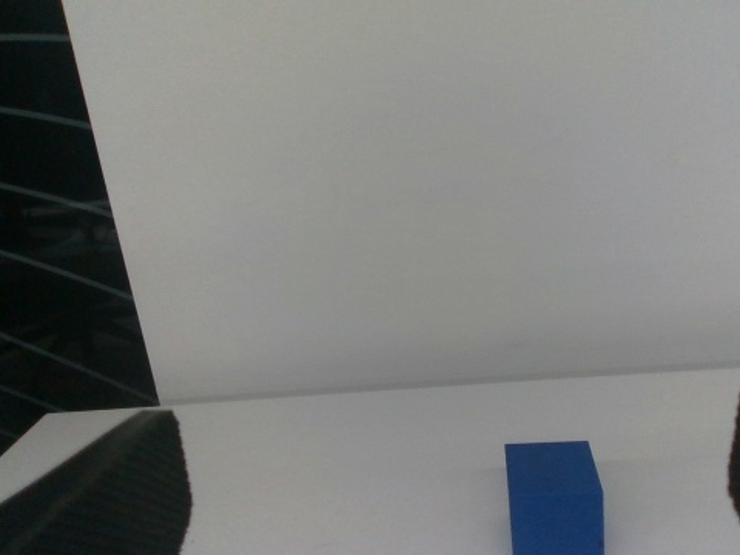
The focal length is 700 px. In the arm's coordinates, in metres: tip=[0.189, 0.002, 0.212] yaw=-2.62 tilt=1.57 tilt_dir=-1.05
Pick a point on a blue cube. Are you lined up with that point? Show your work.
Blue cube: pixel (555, 494)
Where the gripper would land if it went straight down: below the image
Offset right in the image ≈ 0.055 m
Offset up in the image ≈ 0.198 m
Image right, in the arm's axes = (cos(yaw), sin(yaw)) = (cos(-2.62), sin(-2.62)) = (-0.867, -0.498)
Image up, in the arm's axes = (-sin(yaw), cos(yaw)) = (0.498, -0.867)
Move = offset right · image right + offset up · image up = 0.055 · (-0.867, -0.498) + 0.198 · (0.498, -0.867) = (0.051, -0.199) m
New position = tip + move = (0.189, 0.002) + (0.051, -0.199) = (0.240, -0.197) m
Distance to move = √(0.051² + (-0.199)²) = 0.205 m
Lined up (within 0.02 m)? 0.205 ≥ 0.02, so no
